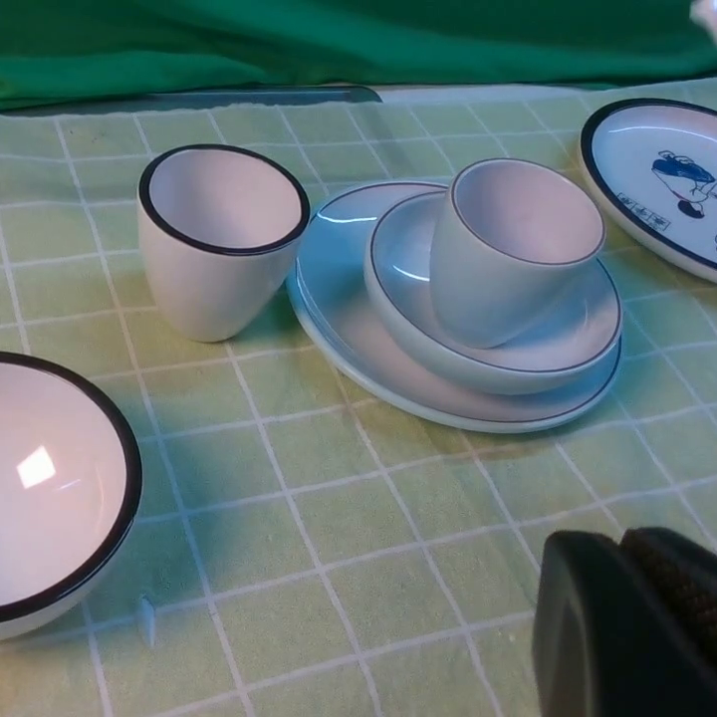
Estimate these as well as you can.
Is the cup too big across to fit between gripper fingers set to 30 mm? Yes
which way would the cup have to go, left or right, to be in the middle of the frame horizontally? Right
